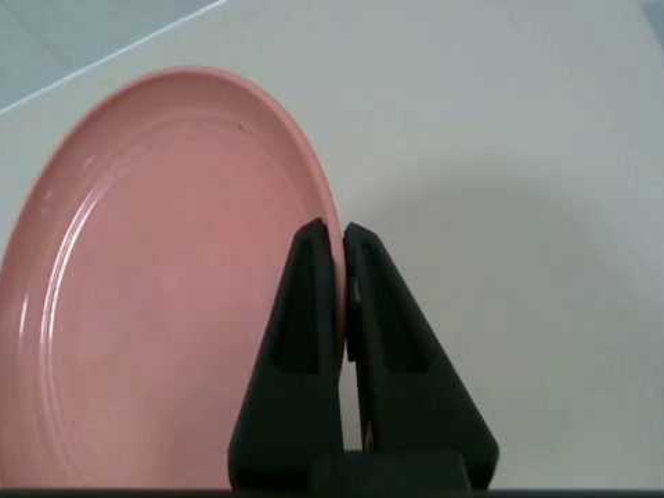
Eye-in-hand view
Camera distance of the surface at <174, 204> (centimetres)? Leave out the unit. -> 16.3
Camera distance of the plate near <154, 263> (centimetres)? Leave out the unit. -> 16.5
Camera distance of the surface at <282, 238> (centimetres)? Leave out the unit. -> 13.9
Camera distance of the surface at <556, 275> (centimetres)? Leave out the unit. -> 22.0
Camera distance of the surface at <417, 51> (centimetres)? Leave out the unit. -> 34.0
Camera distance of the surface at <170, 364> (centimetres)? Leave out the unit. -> 15.3
